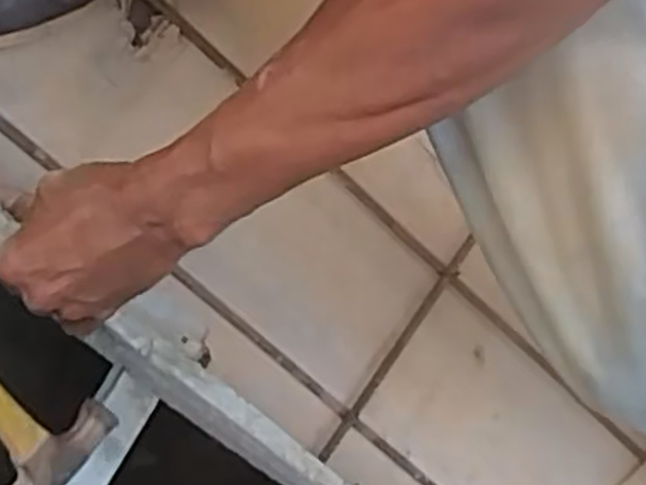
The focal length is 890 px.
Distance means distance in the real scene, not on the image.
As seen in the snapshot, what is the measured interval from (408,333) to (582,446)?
245 millimetres

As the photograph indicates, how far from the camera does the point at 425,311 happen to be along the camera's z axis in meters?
0.776

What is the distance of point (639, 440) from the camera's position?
3.008 feet

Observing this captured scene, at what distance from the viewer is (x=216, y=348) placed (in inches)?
27.32

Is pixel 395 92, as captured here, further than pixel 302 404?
No

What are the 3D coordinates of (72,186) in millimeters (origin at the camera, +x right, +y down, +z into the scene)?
(-137, -31, 486)

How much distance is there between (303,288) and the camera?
731mm

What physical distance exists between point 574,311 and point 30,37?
39.8cm

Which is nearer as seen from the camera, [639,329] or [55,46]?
[639,329]

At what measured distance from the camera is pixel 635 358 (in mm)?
482

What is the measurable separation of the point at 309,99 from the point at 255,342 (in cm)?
32.8

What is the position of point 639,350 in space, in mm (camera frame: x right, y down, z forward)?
(169, 58, 480)

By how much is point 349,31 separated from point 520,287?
0.597 feet

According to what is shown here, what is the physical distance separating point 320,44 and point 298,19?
0.298m

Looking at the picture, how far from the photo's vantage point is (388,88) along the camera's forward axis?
39.9 cm

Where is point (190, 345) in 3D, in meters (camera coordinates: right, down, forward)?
(-0.103, 0.080, 0.685)

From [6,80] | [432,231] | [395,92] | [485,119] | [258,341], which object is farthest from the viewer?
[432,231]

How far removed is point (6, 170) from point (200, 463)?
7.070ft

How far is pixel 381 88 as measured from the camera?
0.400 m

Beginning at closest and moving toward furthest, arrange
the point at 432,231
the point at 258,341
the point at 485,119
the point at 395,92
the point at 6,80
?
1. the point at 395,92
2. the point at 485,119
3. the point at 6,80
4. the point at 258,341
5. the point at 432,231

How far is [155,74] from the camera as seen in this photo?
0.651 meters

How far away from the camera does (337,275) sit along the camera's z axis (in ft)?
2.454

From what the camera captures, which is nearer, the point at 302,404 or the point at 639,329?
the point at 639,329
